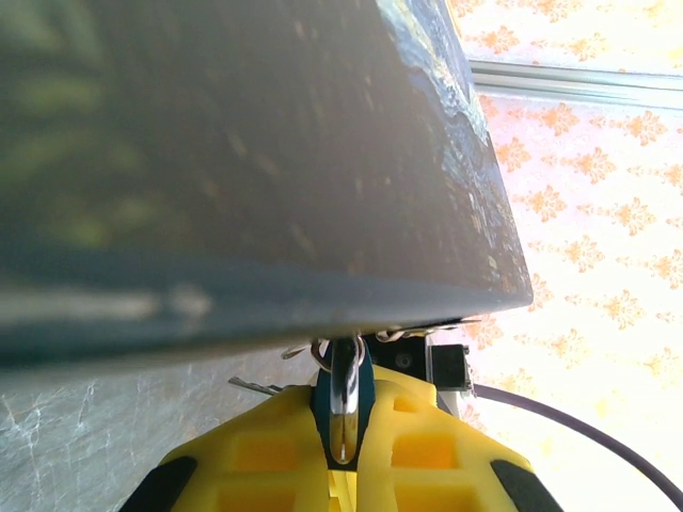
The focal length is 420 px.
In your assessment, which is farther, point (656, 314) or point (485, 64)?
point (485, 64)

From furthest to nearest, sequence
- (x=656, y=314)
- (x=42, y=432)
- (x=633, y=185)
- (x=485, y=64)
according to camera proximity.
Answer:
(x=485, y=64)
(x=633, y=185)
(x=656, y=314)
(x=42, y=432)

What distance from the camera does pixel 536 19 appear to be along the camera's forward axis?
1.899 feet

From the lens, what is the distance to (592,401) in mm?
587

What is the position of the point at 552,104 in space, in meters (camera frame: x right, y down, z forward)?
(0.351, -0.249, 0.677)

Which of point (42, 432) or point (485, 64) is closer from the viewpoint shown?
point (42, 432)

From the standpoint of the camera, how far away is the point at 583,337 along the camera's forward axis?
0.604 m

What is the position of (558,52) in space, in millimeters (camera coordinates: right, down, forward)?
(336, -309, 629)

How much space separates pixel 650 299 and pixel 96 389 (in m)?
0.695

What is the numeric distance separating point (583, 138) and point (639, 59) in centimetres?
12.4

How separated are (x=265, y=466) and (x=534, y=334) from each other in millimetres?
633

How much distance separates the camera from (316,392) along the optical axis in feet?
0.275

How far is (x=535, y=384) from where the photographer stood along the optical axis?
604 millimetres

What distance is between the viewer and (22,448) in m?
0.147

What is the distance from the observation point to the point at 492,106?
69.6cm

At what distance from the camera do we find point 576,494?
0.569 meters

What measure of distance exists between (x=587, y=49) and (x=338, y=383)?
2.387 ft

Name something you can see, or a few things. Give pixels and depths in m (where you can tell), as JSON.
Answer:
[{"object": "padlock", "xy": [344, 410], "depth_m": 0.076}, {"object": "key ring", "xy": [314, 352]}]
